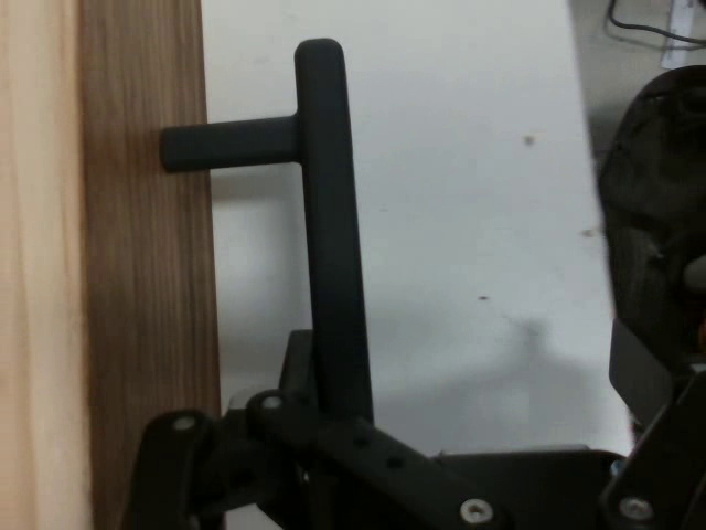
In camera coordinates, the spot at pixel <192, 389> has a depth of 21 centimetres.
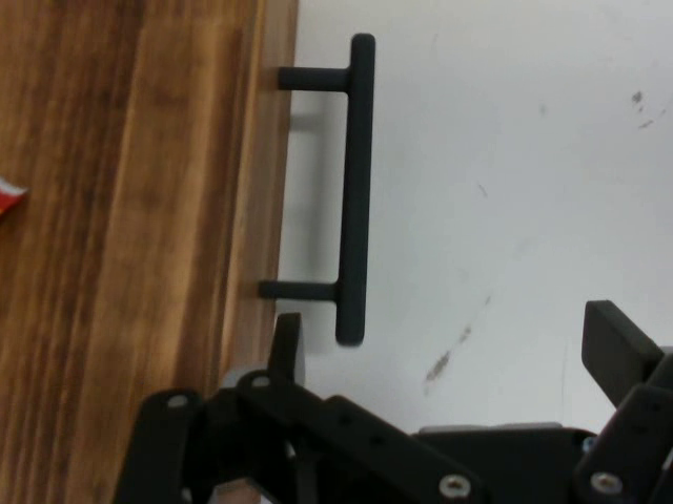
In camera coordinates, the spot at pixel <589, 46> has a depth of 43 centimetres.
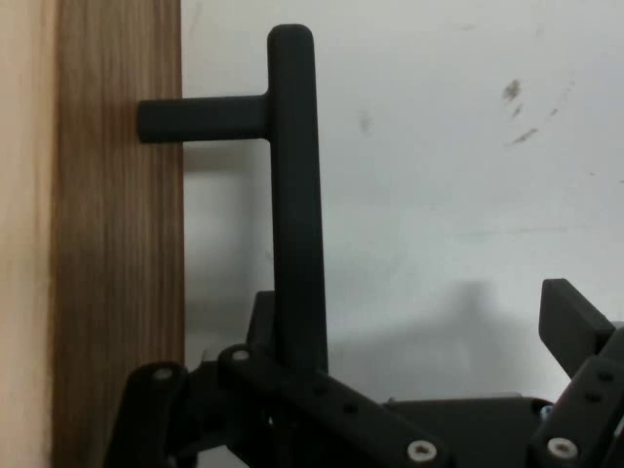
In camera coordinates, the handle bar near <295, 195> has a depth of 16 centimetres.
